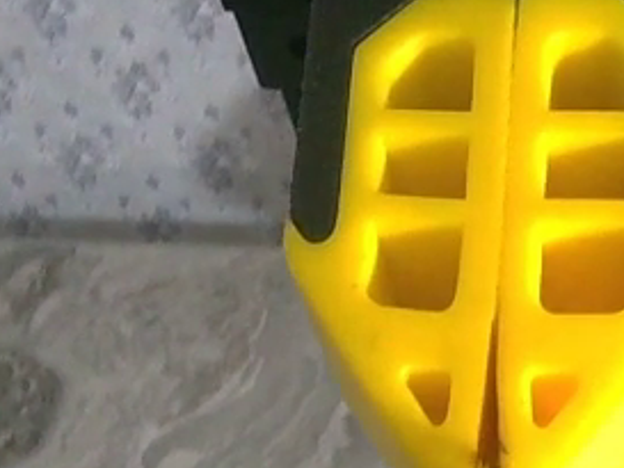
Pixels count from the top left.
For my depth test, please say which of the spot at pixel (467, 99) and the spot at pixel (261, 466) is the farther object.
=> In this photo, of the spot at pixel (467, 99) and the spot at pixel (261, 466), the more distant one is the spot at pixel (261, 466).
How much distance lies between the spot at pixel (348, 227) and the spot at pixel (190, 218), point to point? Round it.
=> The distance separating the spot at pixel (348, 227) and the spot at pixel (190, 218) is roughly 28 inches.
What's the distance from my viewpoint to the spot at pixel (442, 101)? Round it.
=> The spot at pixel (442, 101) appears at a camera distance of 4 inches.
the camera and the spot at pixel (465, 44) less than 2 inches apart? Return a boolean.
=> False
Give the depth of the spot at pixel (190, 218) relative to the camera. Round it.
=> Looking through the camera, the spot at pixel (190, 218) is about 32 inches away.
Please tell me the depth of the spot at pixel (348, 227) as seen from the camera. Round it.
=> In this image, the depth of the spot at pixel (348, 227) is roughly 4 inches.
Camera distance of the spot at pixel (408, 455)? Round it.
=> From where the picture was taken, the spot at pixel (408, 455) is about 4 inches away.
